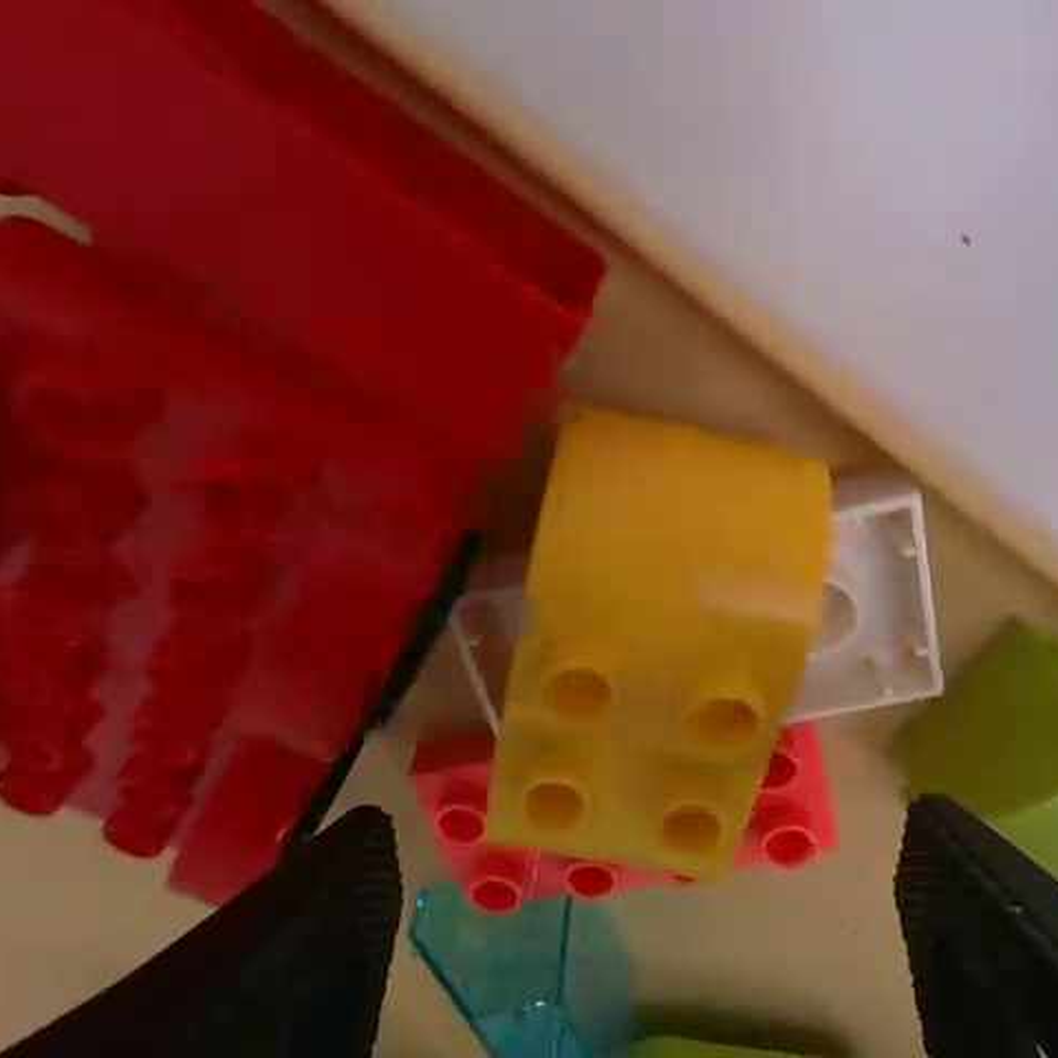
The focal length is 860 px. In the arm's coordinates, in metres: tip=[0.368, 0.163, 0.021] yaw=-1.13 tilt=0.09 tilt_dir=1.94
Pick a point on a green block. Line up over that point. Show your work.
Green block: pixel (1052, 748)
Spot straight below the gripper: (657, 800)
Offset right in the picture ≈ 0.050 m
Offset up in the picture ≈ 0.001 m
Picture right, in the arm's axes = (cos(yaw), sin(yaw)) = (cos(-1.13), sin(-1.13)) = (0.427, -0.904)
Picture up, in the arm's axes = (-sin(yaw), cos(yaw)) = (0.904, 0.427)
Move = offset right × picture right + offset up × picture up = 0.050 × (0.427, -0.904) + 0.001 × (0.904, 0.427) = (0.022, -0.045) m
Goal = tip + move = (0.368, 0.163) + (0.022, -0.045) = (0.390, 0.118) m
Distance to move = √(0.022² + (-0.045)²) = 0.050 m
Lined up before moving (within 0.02 m)? 0.050 ≥ 0.02, so no
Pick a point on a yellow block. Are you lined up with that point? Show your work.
Yellow block: pixel (675, 585)
Spot straight below the gripper: (657, 800)
Offset right in the picture ≈ 0.002 m
Offset up in the picture ≈ 0.029 m
Picture right, in the arm's axes = (cos(yaw), sin(yaw)) = (cos(-1.13), sin(-1.13)) = (0.427, -0.904)
Picture up, in the arm's axes = (-sin(yaw), cos(yaw)) = (0.904, 0.427)
Move = offset right × picture right + offset up × picture up = 0.002 × (0.427, -0.904) + 0.029 × (0.904, 0.427) = (0.027, 0.011) m
Goal = tip + move = (0.368, 0.163) + (0.027, 0.011) = (0.395, 0.174) m
Distance to move = √(0.027² + 0.011²) = 0.029 m
Lined up (within 0.02 m)? 0.029 ≥ 0.02, so no
